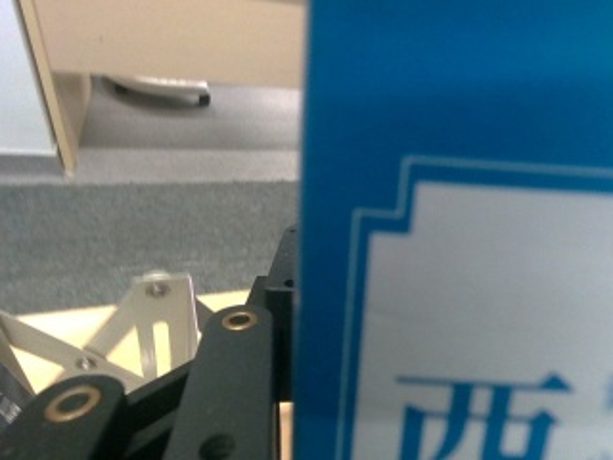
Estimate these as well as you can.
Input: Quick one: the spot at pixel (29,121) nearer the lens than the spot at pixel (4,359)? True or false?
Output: False
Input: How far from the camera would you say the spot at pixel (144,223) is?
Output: It's 127 cm away.
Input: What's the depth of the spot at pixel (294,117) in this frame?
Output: Maybe 191 cm.
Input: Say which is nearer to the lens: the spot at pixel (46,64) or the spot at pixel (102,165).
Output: The spot at pixel (46,64) is closest.
